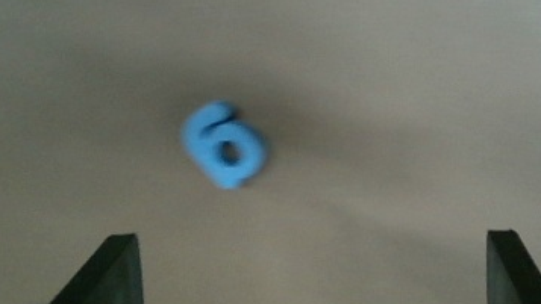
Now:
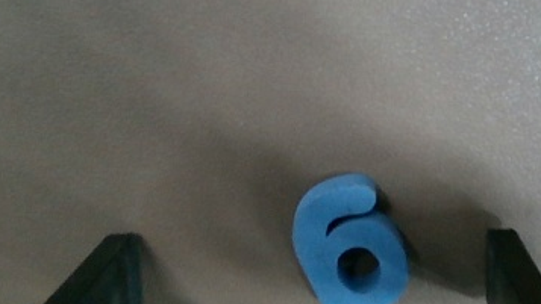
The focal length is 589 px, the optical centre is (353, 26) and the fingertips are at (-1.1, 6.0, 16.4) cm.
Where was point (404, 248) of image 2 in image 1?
[258, 137]
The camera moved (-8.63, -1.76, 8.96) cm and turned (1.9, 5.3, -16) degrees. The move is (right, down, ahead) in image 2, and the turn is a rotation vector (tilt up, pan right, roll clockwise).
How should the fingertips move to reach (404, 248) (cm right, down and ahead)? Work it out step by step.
Same point in image 1: (258, 137)
Lens distortion: small
Without the rotation = (258, 137) rotated by (-1.9, -5.3, 16) degrees = (170, 121)
Parallax in x = 170 − 404 = -234 px
Pixels from centre = 170 − 353 = -183 px
Depth = (focal length × move right − pixels from centre × move ahead) ÷ parallax = (589 × (-8.63) − (-183) × 8.96) ÷ (-234) = (-5083.07 − (-1639.68)) ÷ (-234) = -3443.39 ÷ (-234) = 14.7 cm
Right of the camera = (x − centre x) × depth ÷ focal length = (404 − 353) × 14.7 ÷ 589 = 1.3 cm
Down from the camera = (y − centre y) × depth ÷ focal length = (248 − 26) × 14.7 ÷ 589 = 5.5 cm
From the fingertips = (right, down, depth) − fingertips = (1.3, 5.5, 14.7) − (-1.1, 6.0, 16.4) = (2.4, -0.5, -1.7) cm
Between the fingers? maybe
